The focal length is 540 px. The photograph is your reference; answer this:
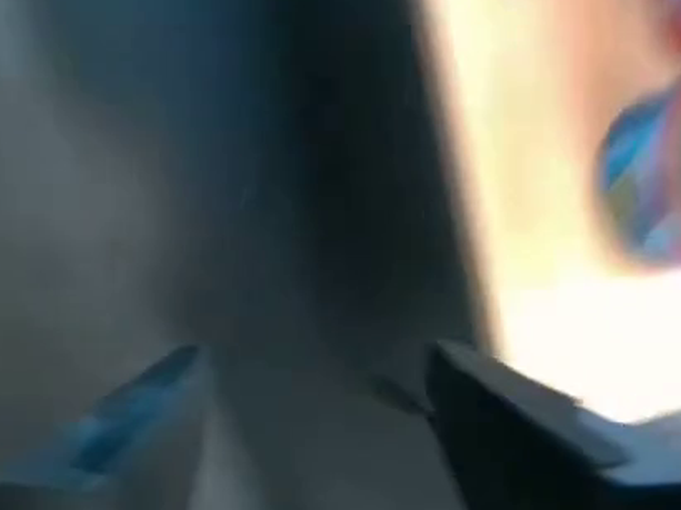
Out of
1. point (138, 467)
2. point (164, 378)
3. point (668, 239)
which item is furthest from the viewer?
point (668, 239)

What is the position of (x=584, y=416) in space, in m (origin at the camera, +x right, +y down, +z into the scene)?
(0.032, 0.022, 0.076)

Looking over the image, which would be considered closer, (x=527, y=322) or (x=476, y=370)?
(x=476, y=370)

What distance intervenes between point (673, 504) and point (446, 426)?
0.047 meters

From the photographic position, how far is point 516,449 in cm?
7.7

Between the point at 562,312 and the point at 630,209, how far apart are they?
0.049 metres

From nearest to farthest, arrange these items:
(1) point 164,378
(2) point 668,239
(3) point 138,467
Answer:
(3) point 138,467
(1) point 164,378
(2) point 668,239

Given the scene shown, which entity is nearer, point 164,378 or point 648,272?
point 164,378

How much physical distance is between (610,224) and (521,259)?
0.045 meters

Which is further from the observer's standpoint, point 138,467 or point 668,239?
point 668,239

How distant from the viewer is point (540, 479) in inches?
2.85

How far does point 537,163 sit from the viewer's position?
23.6 cm

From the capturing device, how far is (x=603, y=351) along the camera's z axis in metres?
0.239

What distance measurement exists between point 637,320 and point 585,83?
0.104m

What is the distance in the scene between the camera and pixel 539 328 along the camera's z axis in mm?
231

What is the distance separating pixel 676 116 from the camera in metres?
0.218

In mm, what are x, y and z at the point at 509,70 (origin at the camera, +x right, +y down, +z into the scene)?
(69, -76, 235)

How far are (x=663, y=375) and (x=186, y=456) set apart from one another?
0.757ft

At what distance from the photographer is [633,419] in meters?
0.242

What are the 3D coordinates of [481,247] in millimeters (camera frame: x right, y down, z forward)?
(56, -3, 227)

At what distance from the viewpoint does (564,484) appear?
0.222 feet

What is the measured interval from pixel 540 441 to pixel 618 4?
0.245 meters

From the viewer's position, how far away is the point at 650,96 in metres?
0.244
